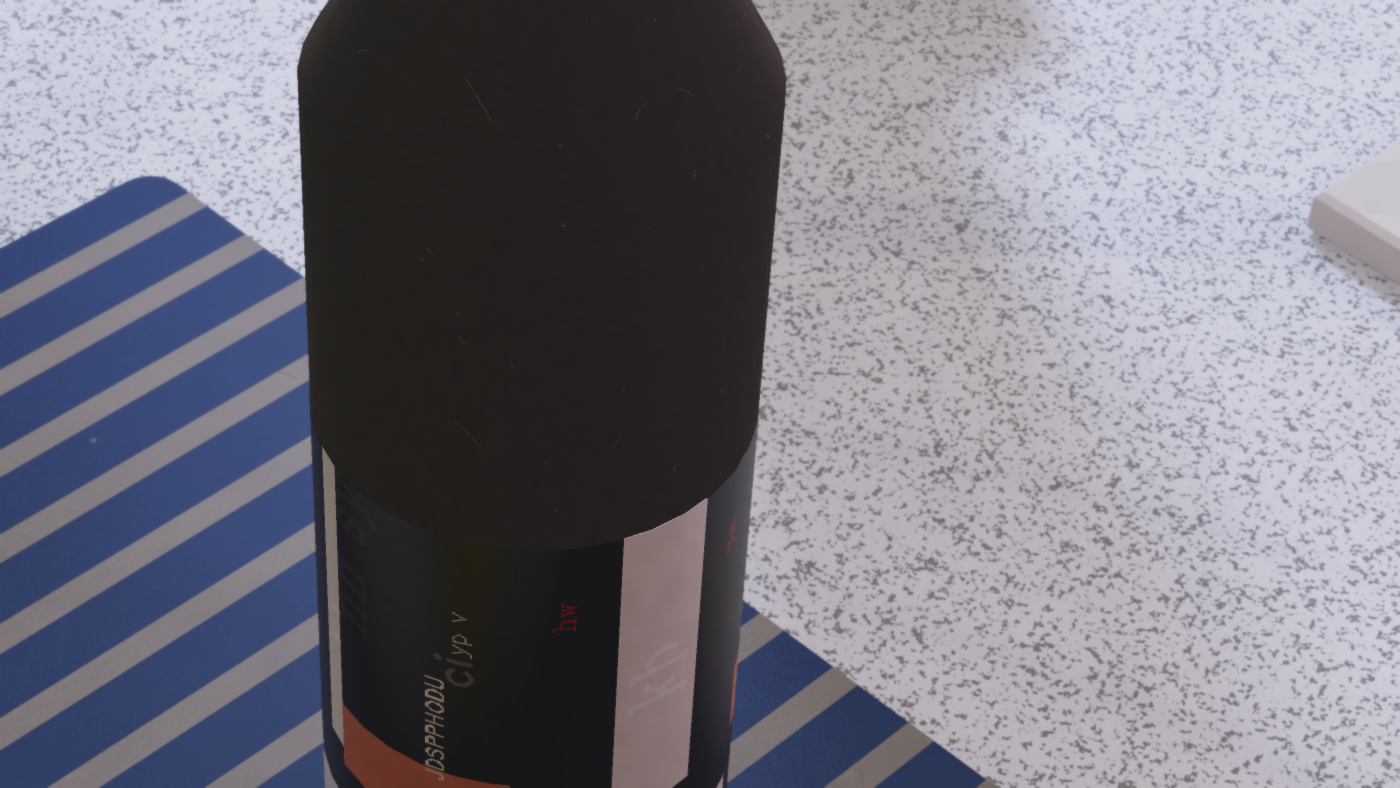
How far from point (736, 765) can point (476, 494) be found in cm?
19.6

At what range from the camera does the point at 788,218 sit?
3.051 feet

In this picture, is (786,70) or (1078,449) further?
(786,70)

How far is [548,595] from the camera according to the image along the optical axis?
617 mm

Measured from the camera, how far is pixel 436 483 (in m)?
0.602

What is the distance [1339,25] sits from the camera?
1.013 m

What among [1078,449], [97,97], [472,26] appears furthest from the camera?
[97,97]

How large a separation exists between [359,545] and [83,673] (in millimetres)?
185

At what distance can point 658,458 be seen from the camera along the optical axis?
60.2cm

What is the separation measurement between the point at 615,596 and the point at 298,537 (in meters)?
0.221

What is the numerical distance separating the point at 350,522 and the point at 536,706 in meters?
0.052

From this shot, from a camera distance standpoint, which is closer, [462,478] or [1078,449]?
[462,478]

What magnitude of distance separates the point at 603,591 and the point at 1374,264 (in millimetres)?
375

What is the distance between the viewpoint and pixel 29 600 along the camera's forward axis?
2.641 ft

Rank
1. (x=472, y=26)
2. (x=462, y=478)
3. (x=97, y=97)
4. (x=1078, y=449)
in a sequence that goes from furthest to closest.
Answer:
(x=97, y=97)
(x=1078, y=449)
(x=462, y=478)
(x=472, y=26)

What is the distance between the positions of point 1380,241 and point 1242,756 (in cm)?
19.3

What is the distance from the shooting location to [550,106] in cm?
55.1

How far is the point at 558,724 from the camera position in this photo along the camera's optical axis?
2.107 ft

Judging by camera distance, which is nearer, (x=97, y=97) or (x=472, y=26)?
(x=472, y=26)

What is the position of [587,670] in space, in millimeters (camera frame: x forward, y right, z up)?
(634, -22, -54)

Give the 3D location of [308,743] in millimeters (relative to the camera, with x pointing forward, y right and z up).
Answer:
(775, -93, -83)

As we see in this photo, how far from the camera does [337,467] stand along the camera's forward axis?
62.2 cm

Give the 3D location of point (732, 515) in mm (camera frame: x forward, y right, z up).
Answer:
(636, 6, -24)
